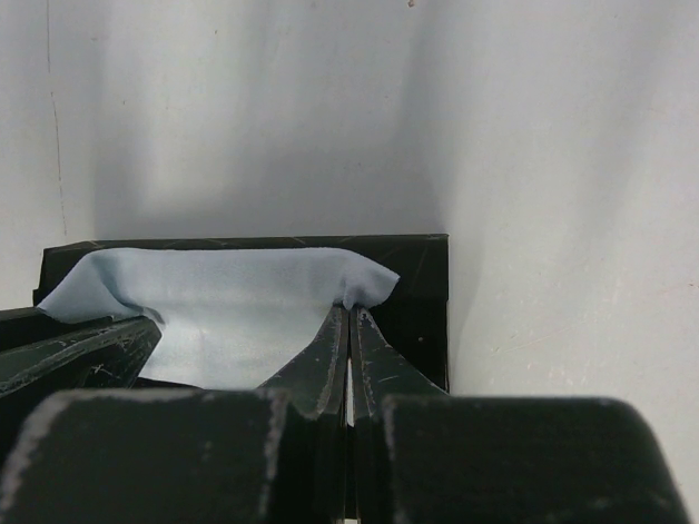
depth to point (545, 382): 16 cm.
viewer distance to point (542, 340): 16 cm.
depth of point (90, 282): 16 cm.
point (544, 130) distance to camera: 15 cm.
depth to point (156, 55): 18 cm.
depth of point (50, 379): 13 cm.
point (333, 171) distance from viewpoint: 17 cm.
